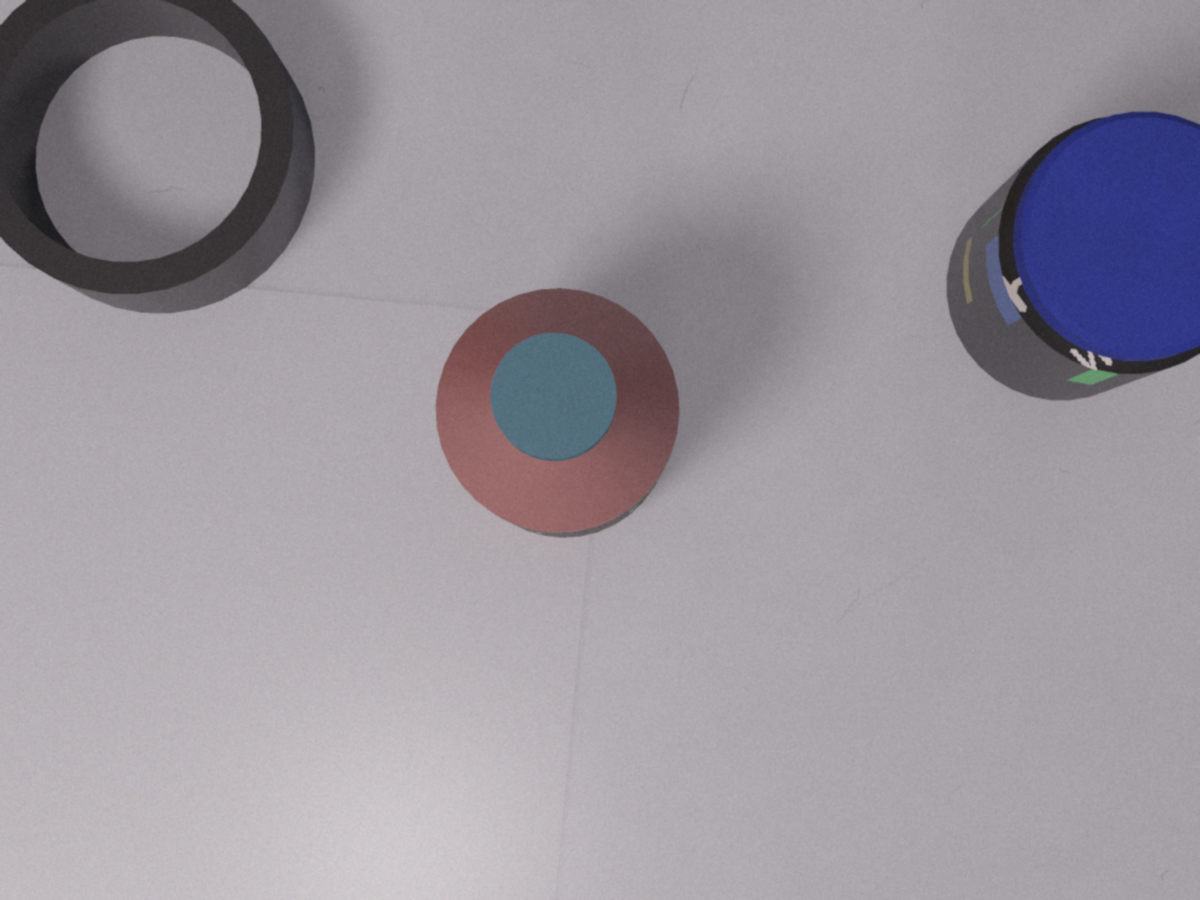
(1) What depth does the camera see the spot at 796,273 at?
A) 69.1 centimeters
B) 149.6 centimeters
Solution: A) 69.1 centimeters
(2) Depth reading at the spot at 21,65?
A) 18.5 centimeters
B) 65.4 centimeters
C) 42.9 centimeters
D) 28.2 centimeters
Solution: B) 65.4 centimeters
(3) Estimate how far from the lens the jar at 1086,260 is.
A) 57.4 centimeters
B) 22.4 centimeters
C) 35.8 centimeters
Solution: A) 57.4 centimeters
